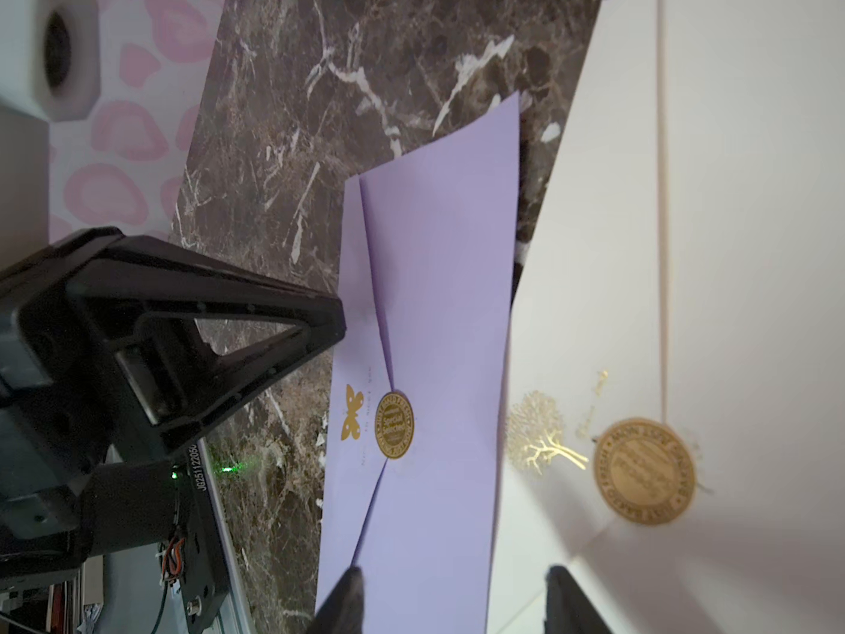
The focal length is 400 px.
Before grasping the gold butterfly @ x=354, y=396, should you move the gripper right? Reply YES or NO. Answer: NO
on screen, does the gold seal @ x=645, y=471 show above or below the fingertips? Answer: Above
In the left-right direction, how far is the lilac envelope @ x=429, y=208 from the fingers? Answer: Left 0.4 inches
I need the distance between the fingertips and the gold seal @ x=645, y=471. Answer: 2.2 inches
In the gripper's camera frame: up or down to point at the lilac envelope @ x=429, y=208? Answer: Up
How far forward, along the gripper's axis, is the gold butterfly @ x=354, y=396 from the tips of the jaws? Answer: 4.1 inches
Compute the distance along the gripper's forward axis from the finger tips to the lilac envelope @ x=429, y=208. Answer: 4.3 inches
